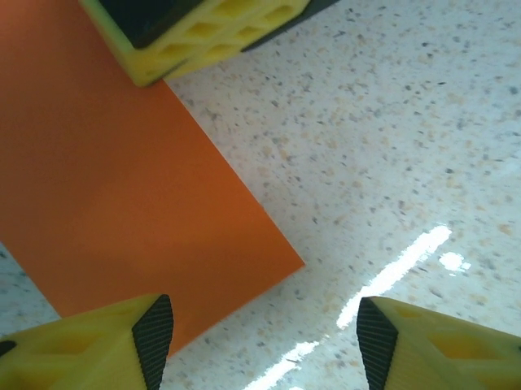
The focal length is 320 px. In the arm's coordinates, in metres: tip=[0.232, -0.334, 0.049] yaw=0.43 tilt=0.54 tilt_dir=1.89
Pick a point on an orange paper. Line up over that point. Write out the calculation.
Orange paper: at (124, 206)
Spot straight below the gripper: (259, 282)
Error right in the picture ≈ -0.056 m
Error up in the picture ≈ 0.031 m
Picture right, in the arm's axes = (cos(yaw), sin(yaw)) = (cos(0.43), sin(0.43)) = (0.909, 0.417)
Picture up, in the arm's axes = (-sin(yaw), cos(yaw)) = (-0.417, 0.909)
Move = error right × picture right + error up × picture up = -0.056 × (0.909, 0.417) + 0.031 × (-0.417, 0.909) = (-0.064, 0.005) m
Goal = tip + move = (0.232, -0.334) + (-0.064, 0.005) = (0.168, -0.329) m
Distance to move = √((-0.064)² + 0.005²) = 0.064 m
Lined up before moving (within 0.02 m)? 0.064 ≥ 0.02, so no
